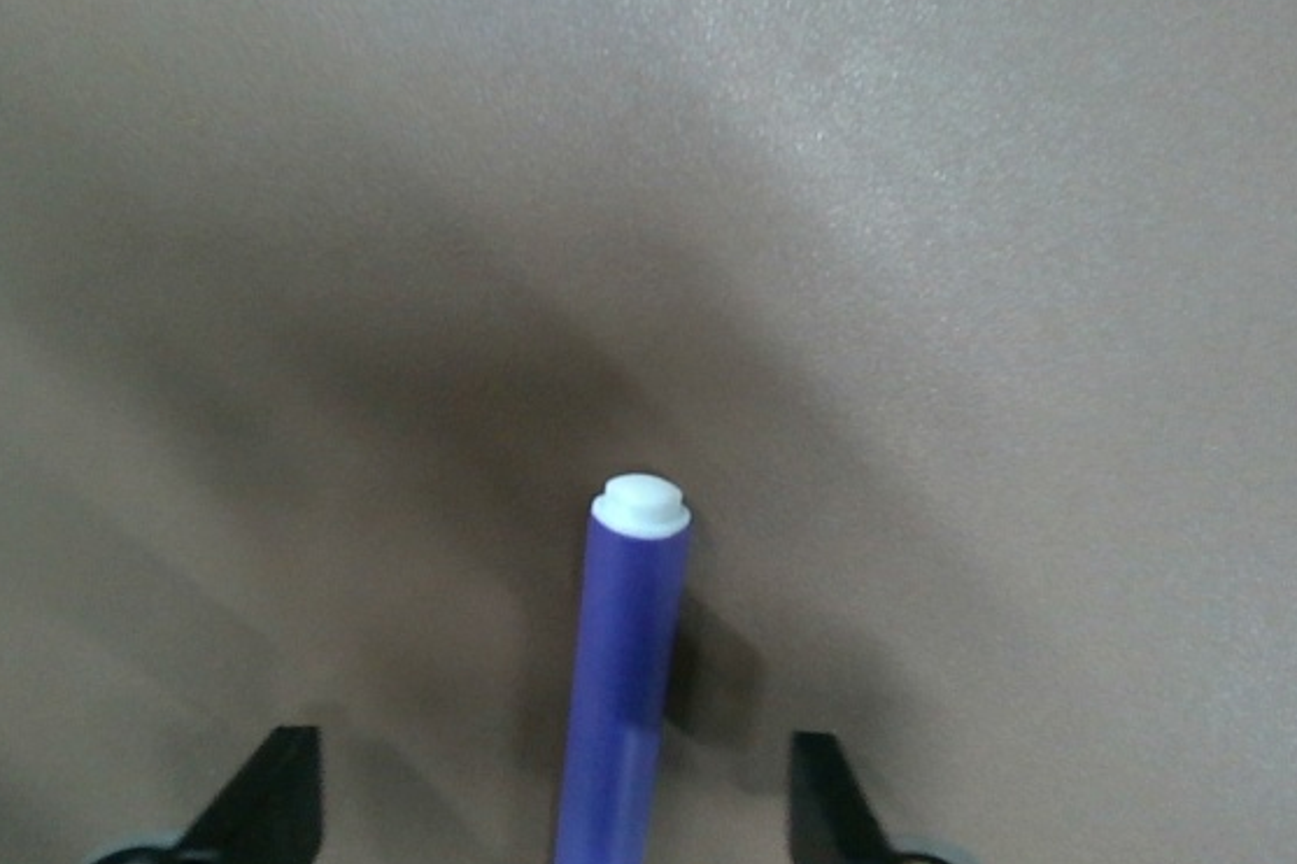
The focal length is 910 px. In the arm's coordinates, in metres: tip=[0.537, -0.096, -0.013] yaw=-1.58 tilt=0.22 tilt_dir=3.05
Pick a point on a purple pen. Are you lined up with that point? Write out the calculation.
Purple pen: at (639, 515)
Spot straight below the gripper: (556, 761)
Gap right in the picture: about 0.015 m
Gap up in the picture: about 0.056 m
Picture right, in the arm's axes = (cos(yaw), sin(yaw)) = (cos(-1.58), sin(-1.58)) = (-0.009, -1.000)
Picture up, in the arm's axes = (-sin(yaw), cos(yaw)) = (1.000, -0.009)
Move = gap right * picture right + gap up * picture up = 0.015 * (-0.009, -1.000) + 0.056 * (1.000, -0.009) = (0.056, -0.016) m
Target = tip + move = (0.537, -0.096) + (0.056, -0.016) = (0.593, -0.112) m
Distance to move = sqrt(0.056^2 + (-0.016)^2) = 0.058 m
Lined up (within 0.02 m)? 0.058 >= 0.02, so no
